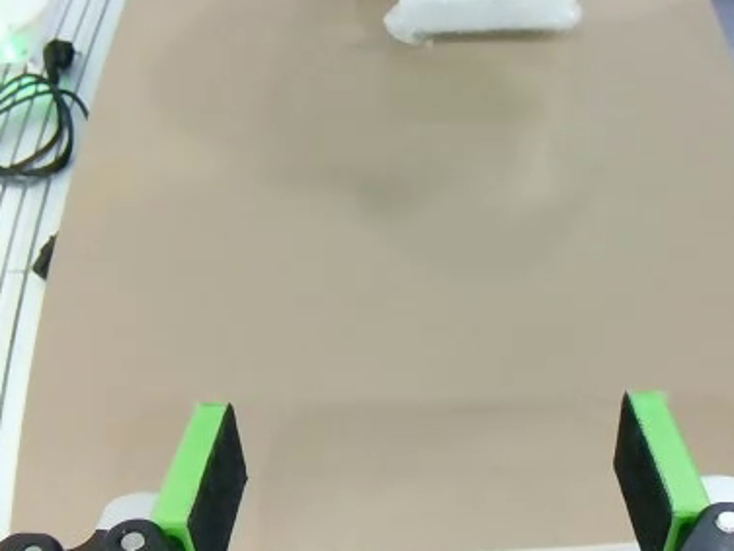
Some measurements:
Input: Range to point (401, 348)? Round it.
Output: roughly 19 inches
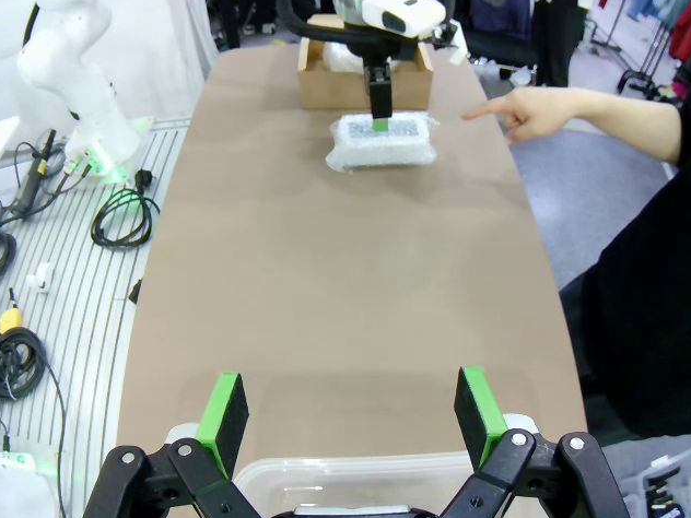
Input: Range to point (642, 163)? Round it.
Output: roughly 81 inches
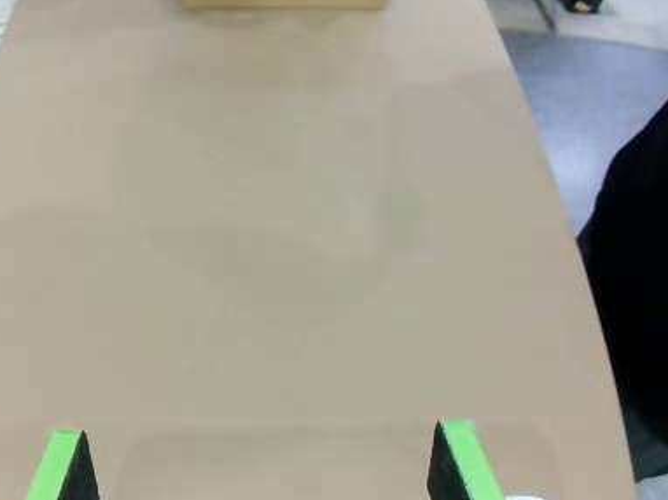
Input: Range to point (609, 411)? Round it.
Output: roughly 20 inches
